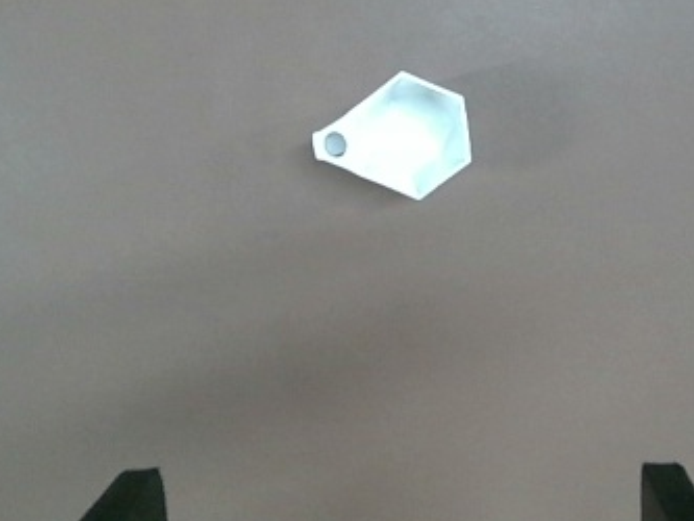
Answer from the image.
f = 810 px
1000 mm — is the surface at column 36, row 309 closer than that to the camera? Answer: Yes
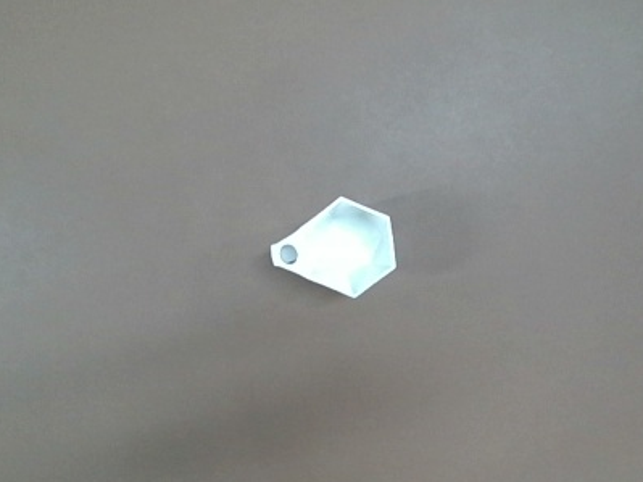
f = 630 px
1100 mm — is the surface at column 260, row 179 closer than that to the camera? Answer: Yes
